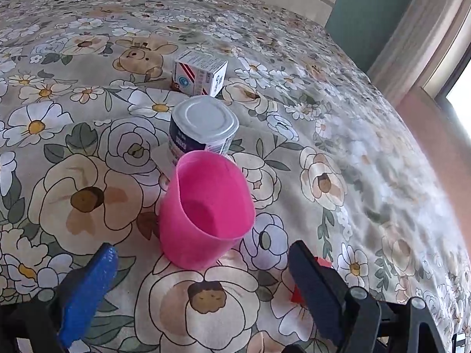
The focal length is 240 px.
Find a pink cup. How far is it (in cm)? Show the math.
Pixel: (207, 212)
Edges: (186, 268), (228, 160)
Apparent size = √((228 - 186)² + (268 - 160)²) = 116 px
Real size ≈ 7.9 cm
Distance = focal length × real size / apparent size = 240 × 7.9 / 116 = 16.3 cm
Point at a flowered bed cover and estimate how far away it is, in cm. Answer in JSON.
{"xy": [28, 119], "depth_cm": 18.3}
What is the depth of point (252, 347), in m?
0.134
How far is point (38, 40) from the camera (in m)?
0.306
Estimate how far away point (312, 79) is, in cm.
49.2
